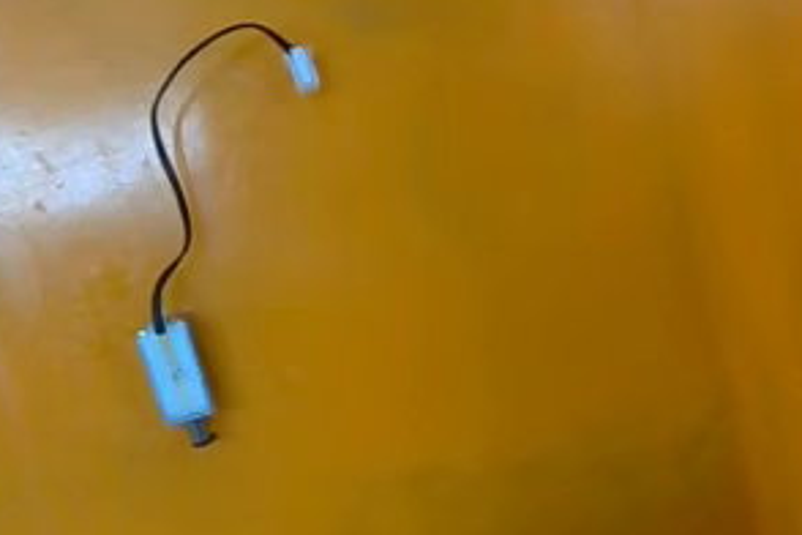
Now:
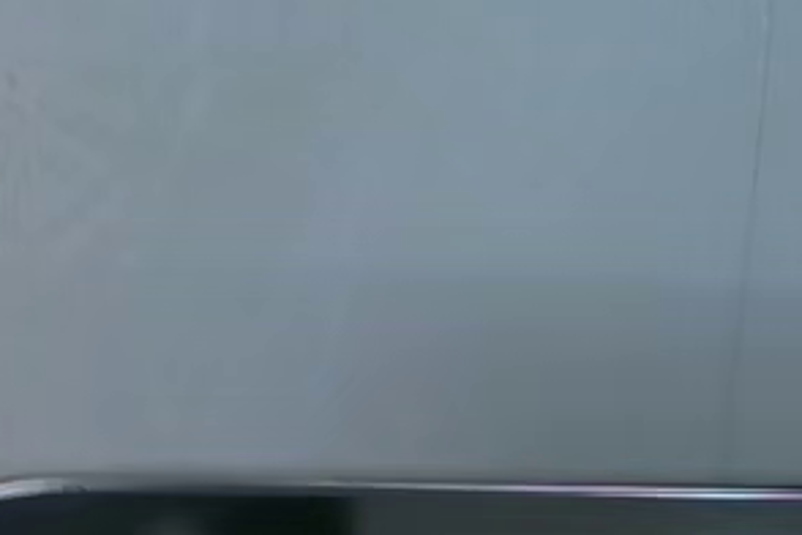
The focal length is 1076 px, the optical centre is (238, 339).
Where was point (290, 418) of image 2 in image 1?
out of view
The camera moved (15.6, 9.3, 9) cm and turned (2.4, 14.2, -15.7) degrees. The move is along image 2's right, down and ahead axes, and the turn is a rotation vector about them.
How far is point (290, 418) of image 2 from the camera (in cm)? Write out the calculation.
Same point in image 1: out of view, so can't triangulate
Estimated depth: about 18.0 cm
